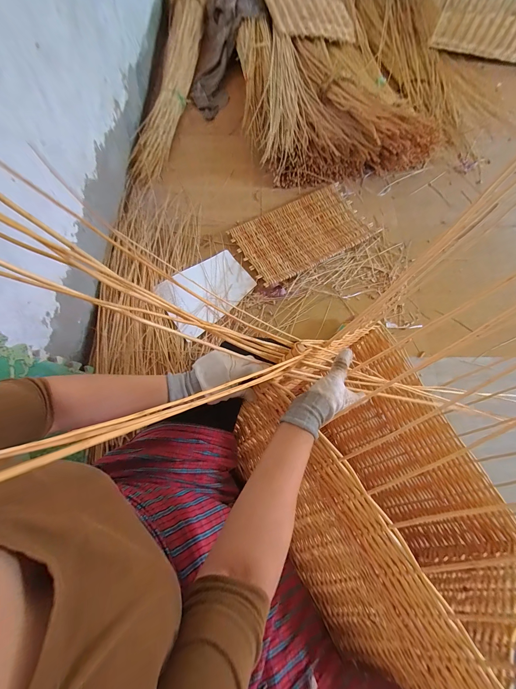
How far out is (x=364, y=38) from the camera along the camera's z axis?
147.1 cm

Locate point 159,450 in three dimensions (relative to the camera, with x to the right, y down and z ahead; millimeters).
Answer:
(-183, 196, 510)

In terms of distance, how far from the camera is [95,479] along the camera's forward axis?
0.965ft

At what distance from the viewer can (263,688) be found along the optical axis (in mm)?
381

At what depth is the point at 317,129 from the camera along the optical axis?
1069 millimetres

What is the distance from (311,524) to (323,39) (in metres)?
2.084

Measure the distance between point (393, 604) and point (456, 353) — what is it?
84.7cm

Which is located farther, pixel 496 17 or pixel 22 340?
pixel 496 17

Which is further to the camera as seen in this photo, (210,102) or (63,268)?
(210,102)

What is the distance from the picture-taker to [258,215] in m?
1.172

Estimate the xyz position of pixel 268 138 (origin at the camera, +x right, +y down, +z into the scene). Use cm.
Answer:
(4.1, -79.5, 106.5)

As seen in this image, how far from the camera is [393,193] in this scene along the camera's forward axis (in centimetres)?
120.0

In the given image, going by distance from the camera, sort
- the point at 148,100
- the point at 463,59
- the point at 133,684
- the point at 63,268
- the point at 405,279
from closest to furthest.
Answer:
1. the point at 133,684
2. the point at 63,268
3. the point at 405,279
4. the point at 148,100
5. the point at 463,59

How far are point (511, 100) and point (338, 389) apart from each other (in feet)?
6.935

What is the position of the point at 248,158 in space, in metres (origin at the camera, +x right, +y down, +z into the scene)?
(-0.045, -0.885, 1.314)

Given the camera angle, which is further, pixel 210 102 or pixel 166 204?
pixel 210 102

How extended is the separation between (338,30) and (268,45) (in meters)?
0.435

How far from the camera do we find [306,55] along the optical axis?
1.311 metres

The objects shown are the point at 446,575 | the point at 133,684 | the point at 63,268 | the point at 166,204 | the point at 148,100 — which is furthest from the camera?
the point at 148,100

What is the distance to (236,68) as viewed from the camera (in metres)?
1.433

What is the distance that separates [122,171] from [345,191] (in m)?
0.959

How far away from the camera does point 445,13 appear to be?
53.85 inches

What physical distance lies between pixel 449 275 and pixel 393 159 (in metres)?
0.534
